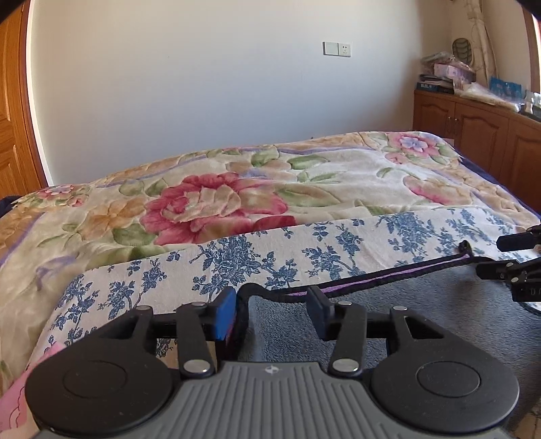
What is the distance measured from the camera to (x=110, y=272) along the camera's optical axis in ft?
0.869

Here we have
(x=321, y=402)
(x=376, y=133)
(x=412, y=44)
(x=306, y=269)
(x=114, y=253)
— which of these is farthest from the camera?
(x=412, y=44)

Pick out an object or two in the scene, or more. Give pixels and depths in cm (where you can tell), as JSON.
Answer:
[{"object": "wooden cabinet", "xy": [480, 135]}, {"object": "grey towel", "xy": [423, 311]}, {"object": "thick blanket", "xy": [220, 203], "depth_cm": 44.6}]

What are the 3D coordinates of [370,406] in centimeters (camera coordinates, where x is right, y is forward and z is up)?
(2.2, 4.4, -3.9)

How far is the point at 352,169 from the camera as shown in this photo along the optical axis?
0.545 metres

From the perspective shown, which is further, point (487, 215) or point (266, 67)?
point (266, 67)

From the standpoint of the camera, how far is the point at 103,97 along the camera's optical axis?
1.051m

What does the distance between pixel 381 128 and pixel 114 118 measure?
1.674 m

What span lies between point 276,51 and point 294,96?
0.292 metres

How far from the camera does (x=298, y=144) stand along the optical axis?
26.01 inches

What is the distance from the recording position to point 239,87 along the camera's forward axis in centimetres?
121.5

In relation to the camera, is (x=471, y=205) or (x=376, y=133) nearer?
(x=471, y=205)

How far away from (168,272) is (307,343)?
0.565ft

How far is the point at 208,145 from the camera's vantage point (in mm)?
1355

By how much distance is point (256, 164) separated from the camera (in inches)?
23.01

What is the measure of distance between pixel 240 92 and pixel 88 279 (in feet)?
4.229

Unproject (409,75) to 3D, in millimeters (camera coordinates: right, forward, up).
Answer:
(924, 1268, 1074)

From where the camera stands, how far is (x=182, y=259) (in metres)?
0.276
